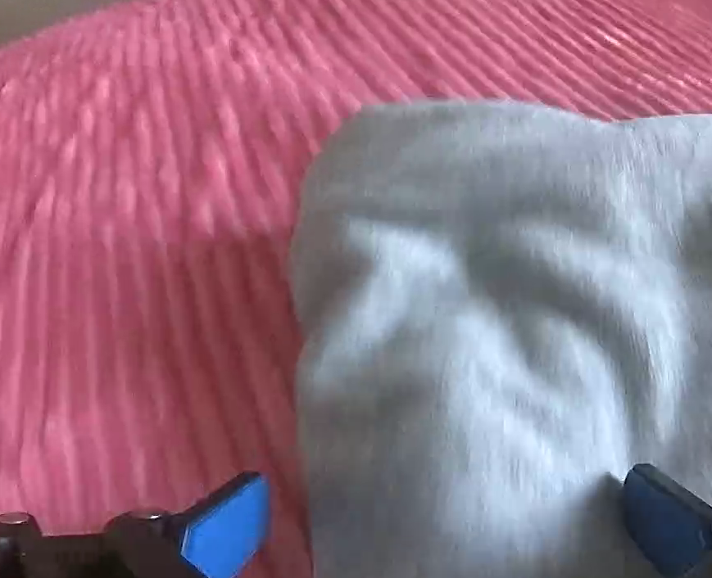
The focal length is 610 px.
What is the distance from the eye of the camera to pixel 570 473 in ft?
0.440

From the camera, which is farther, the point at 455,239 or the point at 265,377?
the point at 265,377

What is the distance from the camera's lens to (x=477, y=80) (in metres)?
0.330

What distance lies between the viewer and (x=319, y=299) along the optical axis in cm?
18.4

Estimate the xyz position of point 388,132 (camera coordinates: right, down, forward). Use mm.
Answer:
(10, -51, 197)

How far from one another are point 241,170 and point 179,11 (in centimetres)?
26.5

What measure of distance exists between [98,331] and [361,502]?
15.2 centimetres

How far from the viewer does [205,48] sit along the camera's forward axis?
1.300ft

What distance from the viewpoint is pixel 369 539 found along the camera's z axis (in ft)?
0.459

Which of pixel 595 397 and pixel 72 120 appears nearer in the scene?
pixel 595 397

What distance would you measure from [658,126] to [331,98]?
0.190 meters

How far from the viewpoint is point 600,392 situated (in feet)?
0.480

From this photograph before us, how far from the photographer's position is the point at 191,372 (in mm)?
227

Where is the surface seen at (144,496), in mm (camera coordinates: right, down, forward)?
(-74, 68, 194)

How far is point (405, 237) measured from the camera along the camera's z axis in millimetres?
179

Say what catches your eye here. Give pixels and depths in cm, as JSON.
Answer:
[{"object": "pink bedspread", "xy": [72, 215], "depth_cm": 30.3}]

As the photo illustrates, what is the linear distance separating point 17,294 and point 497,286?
0.230 m

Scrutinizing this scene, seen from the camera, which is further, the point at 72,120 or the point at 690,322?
the point at 72,120
